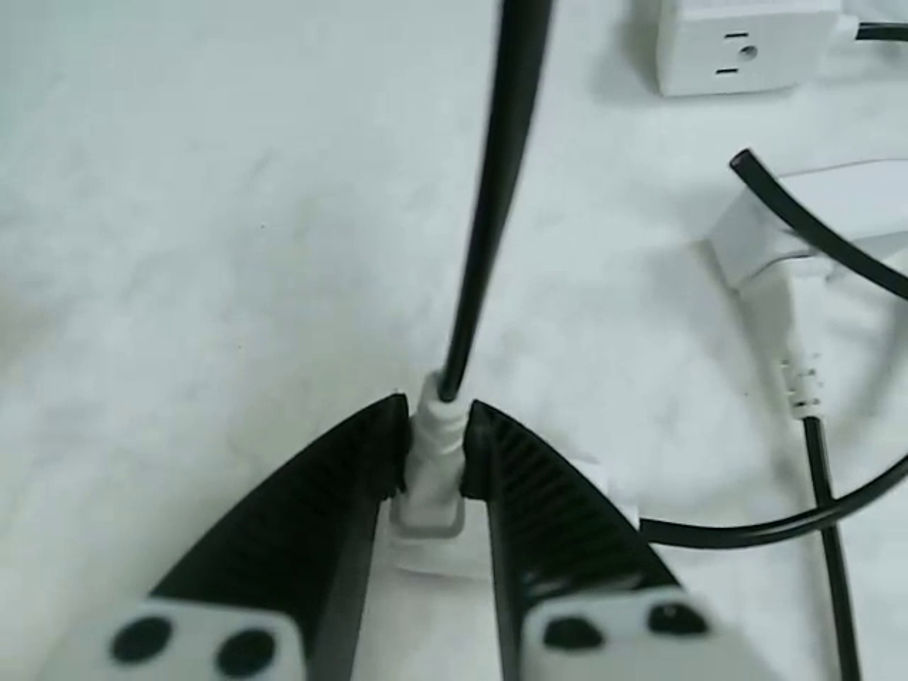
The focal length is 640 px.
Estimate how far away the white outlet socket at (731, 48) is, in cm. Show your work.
Physical span: about 5.1 cm
Edge pixels: (657, 48), (826, 48)
Apparent span = 826 - 657 = 169 px
Depth = focal length * physical span / apparent span = 640 * 5.1 / 169 = 19.3 cm
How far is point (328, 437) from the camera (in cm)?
12.1
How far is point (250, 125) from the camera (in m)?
0.248
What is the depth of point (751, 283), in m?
0.174
